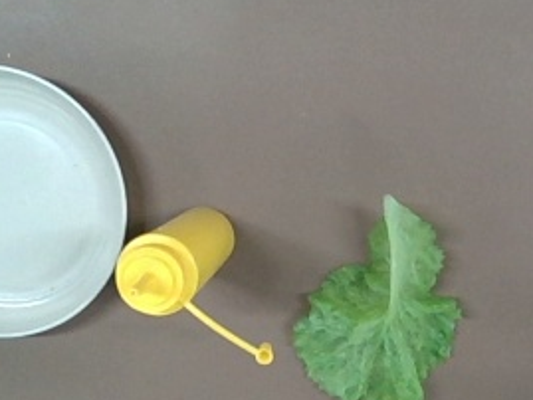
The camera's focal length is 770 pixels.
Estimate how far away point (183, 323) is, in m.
0.586
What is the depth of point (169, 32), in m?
0.552
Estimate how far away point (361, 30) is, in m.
0.548
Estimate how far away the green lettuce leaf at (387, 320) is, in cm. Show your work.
Real size ≈ 13.8 cm
Edges: (332, 394), (441, 250)
Size in the image = √((441 - 332)² + (394 - 250)²) = 181 px
Distance from the camera = focal length × real size / size in the image = 770 × 13.8 / 181 = 58.7 cm
